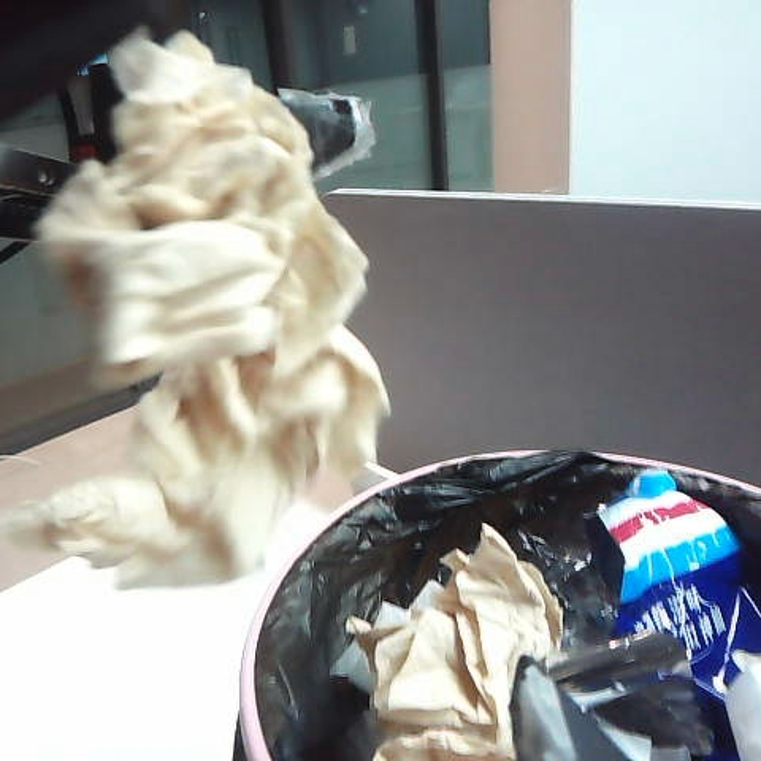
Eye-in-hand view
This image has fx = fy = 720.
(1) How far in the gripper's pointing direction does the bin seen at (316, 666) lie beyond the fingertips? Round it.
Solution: Approx. 5 inches.
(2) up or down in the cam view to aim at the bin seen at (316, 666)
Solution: Down from the camera's view.
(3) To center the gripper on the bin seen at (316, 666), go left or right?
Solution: right
